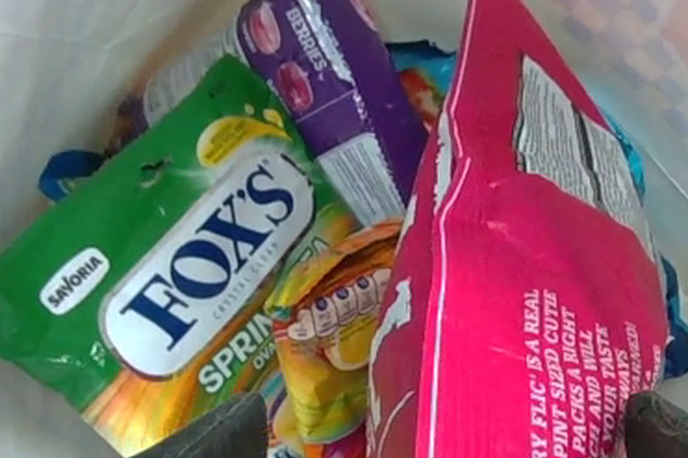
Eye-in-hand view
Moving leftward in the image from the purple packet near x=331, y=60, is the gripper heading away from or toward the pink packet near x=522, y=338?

away from

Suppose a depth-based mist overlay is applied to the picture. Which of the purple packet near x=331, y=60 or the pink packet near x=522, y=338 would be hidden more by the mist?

the purple packet

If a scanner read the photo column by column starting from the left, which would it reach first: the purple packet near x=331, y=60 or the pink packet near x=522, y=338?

the purple packet

